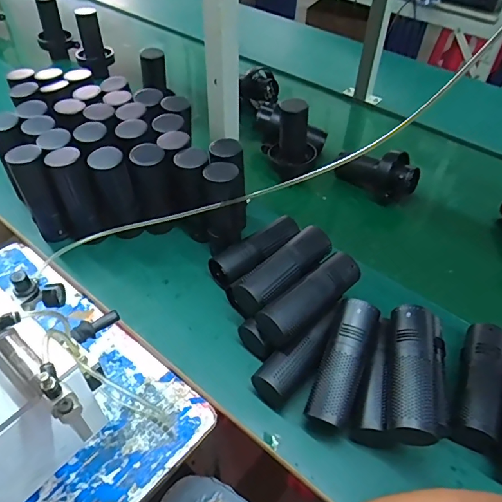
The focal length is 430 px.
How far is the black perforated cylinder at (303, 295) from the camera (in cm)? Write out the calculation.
Edge pixels: (261, 337), (357, 264)
Physical size ≈ 16.7 cm
Apparent size = √((357 - 261)² + (337 - 264)²) = 121 px
Distance = focal length × physical size / apparent size = 430 × 16.7 / 121 = 59.3 cm
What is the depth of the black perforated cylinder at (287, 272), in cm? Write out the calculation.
Edge pixels: (237, 306), (325, 234)
Physical size ≈ 16.6 cm
Apparent size = √((325 - 237)² + (306 - 234)²) = 114 px
Distance = focal length × physical size / apparent size = 430 × 16.6 / 114 = 62.6 cm
